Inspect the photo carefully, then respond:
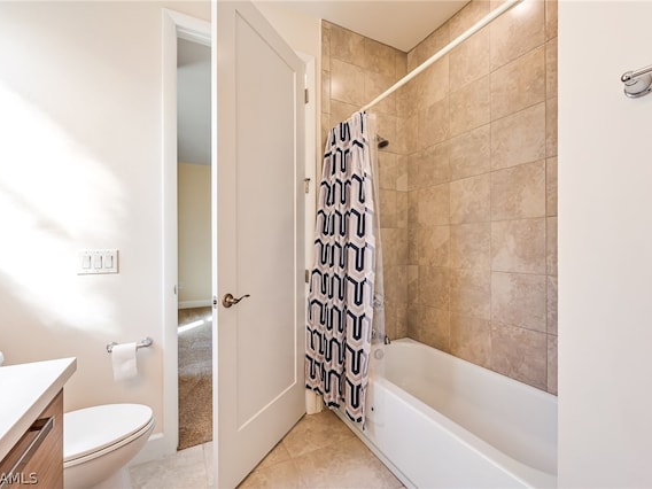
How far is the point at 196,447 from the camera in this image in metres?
1.64

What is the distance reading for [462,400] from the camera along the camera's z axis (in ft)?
5.84

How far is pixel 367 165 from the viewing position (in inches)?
60.2

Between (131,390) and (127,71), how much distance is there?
164 centimetres

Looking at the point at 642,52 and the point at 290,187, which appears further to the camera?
the point at 290,187

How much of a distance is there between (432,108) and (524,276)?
1.26m

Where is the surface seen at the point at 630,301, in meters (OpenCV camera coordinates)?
(0.68, 0.13, 0.66)

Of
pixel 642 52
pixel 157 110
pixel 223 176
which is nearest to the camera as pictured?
pixel 642 52

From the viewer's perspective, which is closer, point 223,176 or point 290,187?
point 223,176

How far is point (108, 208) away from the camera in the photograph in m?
1.46

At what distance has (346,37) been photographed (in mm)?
2055

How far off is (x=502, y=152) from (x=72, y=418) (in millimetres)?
2454

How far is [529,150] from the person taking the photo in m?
1.49

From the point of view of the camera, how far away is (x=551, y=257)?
1.42 meters

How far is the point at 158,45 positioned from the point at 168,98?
28 centimetres

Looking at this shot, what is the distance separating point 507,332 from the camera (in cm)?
161

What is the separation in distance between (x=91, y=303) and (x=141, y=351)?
1.14ft

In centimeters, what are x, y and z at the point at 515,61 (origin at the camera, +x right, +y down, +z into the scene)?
(100, -97, 155)

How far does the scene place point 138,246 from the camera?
152 cm

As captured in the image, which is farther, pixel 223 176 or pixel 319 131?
pixel 319 131

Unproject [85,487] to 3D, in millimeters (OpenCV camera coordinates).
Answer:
(-913, 921, 1102)

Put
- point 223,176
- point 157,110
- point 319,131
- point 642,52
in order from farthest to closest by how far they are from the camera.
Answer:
point 319,131
point 157,110
point 223,176
point 642,52

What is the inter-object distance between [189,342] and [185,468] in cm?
211
